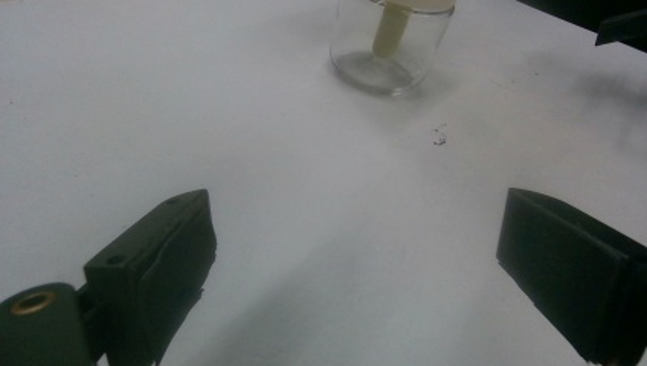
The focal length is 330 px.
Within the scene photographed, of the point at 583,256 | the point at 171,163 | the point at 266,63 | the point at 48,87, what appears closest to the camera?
the point at 583,256

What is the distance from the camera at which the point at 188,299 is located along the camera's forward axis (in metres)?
0.075

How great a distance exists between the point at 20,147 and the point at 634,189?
40.1 cm

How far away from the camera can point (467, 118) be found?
27.1 cm

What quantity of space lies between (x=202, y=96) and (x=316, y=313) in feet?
0.539

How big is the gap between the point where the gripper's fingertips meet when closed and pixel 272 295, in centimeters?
6.3

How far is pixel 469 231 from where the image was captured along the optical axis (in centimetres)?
19.1

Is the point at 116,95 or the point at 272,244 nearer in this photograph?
the point at 272,244

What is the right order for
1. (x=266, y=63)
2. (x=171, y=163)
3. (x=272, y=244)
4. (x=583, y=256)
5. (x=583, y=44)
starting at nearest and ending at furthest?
(x=583, y=256) → (x=272, y=244) → (x=171, y=163) → (x=266, y=63) → (x=583, y=44)

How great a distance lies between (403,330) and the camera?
0.146m

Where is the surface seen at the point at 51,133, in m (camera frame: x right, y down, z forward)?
(-0.153, -0.028, 0.184)

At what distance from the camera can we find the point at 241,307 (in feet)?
0.462

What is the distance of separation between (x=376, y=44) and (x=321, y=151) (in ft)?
0.298

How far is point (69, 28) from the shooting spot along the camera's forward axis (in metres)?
0.252

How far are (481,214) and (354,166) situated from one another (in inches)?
3.26

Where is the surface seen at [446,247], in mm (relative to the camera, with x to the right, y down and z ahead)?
(67, 35, 181)

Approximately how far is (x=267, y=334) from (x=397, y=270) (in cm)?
7.0

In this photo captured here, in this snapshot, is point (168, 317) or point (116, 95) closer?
point (168, 317)

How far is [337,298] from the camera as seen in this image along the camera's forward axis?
15.1 centimetres

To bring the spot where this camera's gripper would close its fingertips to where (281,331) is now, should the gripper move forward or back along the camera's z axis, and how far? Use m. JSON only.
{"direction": "forward", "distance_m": 0.024}

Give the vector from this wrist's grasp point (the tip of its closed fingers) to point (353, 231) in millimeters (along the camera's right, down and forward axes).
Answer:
(6, 18, 63)

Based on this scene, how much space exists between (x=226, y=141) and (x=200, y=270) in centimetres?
13.5

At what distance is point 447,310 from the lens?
0.156m

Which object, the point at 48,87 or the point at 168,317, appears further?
the point at 48,87

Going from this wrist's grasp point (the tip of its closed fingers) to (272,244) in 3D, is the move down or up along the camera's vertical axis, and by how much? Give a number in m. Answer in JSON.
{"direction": "down", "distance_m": 0.023}

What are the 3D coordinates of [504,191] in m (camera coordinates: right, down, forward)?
(0.120, 0.005, 0.220)

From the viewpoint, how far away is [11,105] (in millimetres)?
192
